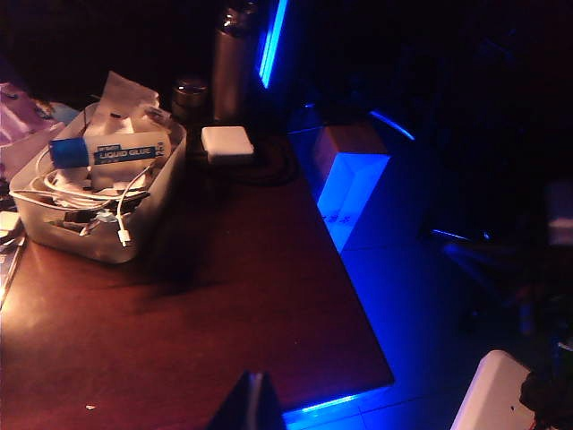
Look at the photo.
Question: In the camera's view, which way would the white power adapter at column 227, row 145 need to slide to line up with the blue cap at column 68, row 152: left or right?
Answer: Left.

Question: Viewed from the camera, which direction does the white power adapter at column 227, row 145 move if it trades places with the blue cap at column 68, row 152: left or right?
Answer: Left.

